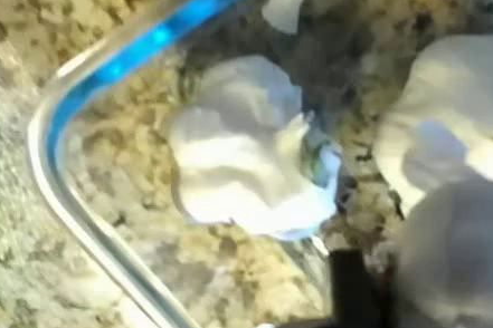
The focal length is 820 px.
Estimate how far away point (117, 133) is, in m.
0.264
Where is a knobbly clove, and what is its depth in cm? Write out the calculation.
Position in the image: (246, 154)
Edges: (240, 57), (266, 235)
Size in pixels = √((266 - 240)² + (235 - 57)²) = 180 px
Real size ≈ 4.9 cm
Depth = focal length × real size / size in pixels = 820 × 4.9 / 180 = 22.3 cm
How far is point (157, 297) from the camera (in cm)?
22.4
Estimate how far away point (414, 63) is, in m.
0.233
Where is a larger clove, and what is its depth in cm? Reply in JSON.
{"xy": [476, 98], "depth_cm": 21.4}
